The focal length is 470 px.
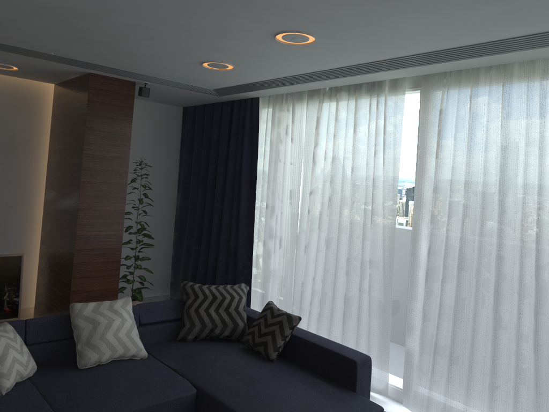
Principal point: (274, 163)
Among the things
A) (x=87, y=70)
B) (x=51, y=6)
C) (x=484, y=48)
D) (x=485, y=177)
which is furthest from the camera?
(x=87, y=70)

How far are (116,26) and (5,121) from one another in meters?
2.79

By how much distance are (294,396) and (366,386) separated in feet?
1.89

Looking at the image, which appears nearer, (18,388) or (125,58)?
(18,388)

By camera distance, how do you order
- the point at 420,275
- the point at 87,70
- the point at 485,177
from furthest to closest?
the point at 87,70 → the point at 420,275 → the point at 485,177

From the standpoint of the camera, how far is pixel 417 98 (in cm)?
386

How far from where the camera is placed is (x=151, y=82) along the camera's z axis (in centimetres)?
464

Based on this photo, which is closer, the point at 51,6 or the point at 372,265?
the point at 51,6

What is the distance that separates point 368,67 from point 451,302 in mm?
1800

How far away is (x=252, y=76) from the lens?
4.10 meters

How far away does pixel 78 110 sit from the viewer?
455 centimetres

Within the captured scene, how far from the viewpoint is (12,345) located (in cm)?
290

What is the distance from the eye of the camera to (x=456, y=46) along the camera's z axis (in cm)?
285

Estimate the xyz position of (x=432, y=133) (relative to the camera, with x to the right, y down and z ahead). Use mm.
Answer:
(1194, -229, 3569)

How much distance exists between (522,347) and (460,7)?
214 cm

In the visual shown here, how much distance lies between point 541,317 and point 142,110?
4.70 meters

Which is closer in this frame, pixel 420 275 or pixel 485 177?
pixel 485 177

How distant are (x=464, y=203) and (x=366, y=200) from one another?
2.96 feet

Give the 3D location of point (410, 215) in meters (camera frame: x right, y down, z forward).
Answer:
(1.10, 0.42, 3.83)

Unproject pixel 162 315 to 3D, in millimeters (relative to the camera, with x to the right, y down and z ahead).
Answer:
(-920, 1240, 3880)

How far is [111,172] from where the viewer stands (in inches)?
179

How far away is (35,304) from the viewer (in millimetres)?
5067

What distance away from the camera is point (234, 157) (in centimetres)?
536
